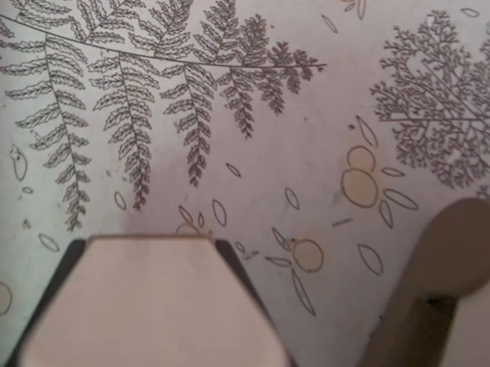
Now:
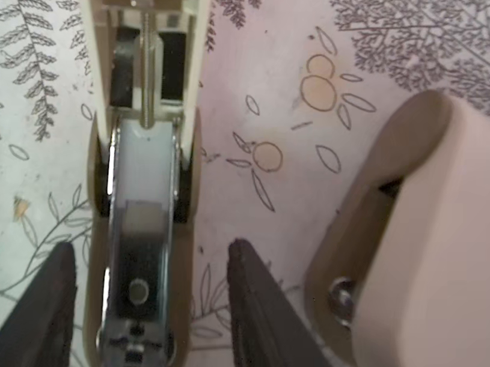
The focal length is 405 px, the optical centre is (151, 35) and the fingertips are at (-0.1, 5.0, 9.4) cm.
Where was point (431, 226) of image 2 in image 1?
out of view
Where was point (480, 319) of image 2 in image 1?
out of view
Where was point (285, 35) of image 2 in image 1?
[324, 123]
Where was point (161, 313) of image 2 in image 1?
out of view
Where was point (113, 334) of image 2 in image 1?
out of view
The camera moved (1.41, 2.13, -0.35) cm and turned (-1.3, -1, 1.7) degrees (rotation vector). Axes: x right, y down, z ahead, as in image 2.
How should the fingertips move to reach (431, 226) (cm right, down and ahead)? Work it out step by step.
In image 1: out of view, so can't triangulate
Depth ≈ 8.2 cm
Right of the camera ≈ 5.7 cm
Down from the camera ≈ 3.6 cm
Offset = (right, down, depth) - fingertips = (5.7, 3.6, 8.2) - (-0.1, 5.0, 9.4) = (5.8, -1.4, -1.2) cm
Between the fingers? no
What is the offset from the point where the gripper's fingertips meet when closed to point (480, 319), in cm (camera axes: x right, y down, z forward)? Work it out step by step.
In image 1: out of view, so can't triangulate
Depth ≈ 7.6 cm
Right of the camera ≈ 6.2 cm
Down from the camera ≈ 5.0 cm
Offset = (right, down, depth) - fingertips = (6.2, 5.0, 7.6) - (-0.1, 5.0, 9.4) = (6.3, 0.0, -1.8) cm
Between the fingers? no
